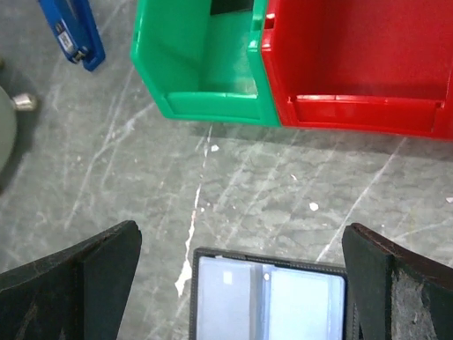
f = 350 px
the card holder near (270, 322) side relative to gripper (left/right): right
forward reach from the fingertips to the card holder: 0.013 m
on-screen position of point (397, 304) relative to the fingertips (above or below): below
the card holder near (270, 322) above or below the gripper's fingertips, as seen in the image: below
